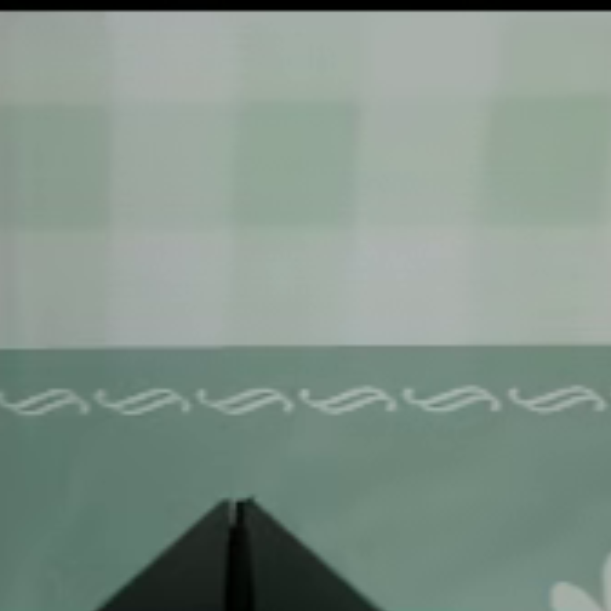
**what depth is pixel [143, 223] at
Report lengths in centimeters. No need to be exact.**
30 cm

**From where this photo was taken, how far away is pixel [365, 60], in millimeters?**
293 mm

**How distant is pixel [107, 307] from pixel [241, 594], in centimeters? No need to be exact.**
15 cm

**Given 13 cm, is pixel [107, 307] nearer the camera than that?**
No

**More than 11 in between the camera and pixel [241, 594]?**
No

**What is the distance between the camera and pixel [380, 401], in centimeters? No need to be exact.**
31 cm

